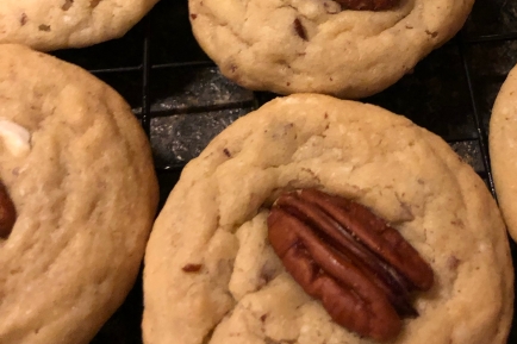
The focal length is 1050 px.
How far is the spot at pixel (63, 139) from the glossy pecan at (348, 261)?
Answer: ~59 millimetres
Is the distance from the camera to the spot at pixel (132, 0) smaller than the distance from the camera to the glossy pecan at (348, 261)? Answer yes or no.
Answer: no
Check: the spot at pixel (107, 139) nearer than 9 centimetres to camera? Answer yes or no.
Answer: no
